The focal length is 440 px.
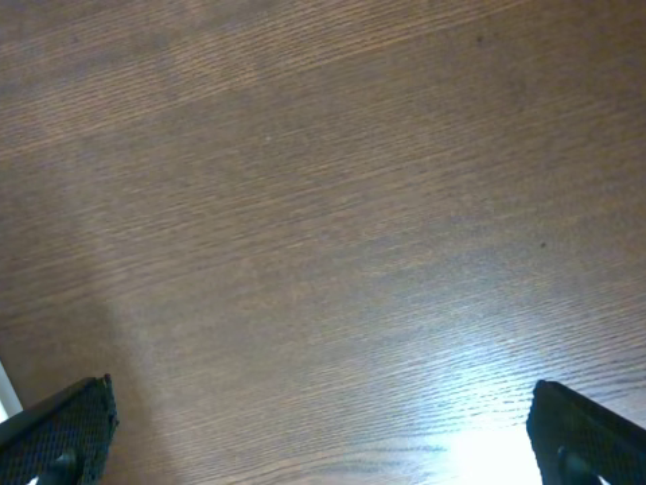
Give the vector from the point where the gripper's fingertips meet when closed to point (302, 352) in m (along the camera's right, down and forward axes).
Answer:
(-0.013, 0.039, 0.198)

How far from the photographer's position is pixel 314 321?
291mm

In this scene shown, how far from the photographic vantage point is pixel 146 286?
288 mm

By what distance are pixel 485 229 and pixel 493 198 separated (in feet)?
0.07

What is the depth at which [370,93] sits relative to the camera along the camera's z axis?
27.7 cm

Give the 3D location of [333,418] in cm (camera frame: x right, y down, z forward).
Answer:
(0.7, 12.0, 29.8)

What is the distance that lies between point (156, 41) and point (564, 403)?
290mm

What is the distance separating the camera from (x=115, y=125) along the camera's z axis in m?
0.28

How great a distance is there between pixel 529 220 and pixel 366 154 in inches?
4.52

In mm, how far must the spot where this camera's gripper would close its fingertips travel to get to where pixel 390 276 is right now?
199

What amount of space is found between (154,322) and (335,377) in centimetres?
12.7

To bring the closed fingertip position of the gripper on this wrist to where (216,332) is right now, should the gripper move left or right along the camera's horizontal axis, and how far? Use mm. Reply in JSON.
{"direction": "left", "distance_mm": 70}

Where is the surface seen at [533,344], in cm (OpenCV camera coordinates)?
(14.1, 6.8, 29.4)

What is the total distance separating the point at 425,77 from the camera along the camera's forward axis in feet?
0.91

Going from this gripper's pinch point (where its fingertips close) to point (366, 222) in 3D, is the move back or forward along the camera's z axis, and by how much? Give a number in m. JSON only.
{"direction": "forward", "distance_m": 0.190}

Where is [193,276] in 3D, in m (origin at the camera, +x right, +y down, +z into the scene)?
(-0.086, 0.023, 0.287)

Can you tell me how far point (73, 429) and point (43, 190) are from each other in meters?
0.25

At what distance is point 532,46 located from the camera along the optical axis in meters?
0.28

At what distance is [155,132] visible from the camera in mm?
278

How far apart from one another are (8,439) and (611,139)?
1.089 ft

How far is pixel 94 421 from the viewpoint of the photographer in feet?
0.29

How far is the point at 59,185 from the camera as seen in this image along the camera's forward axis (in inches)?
11.07
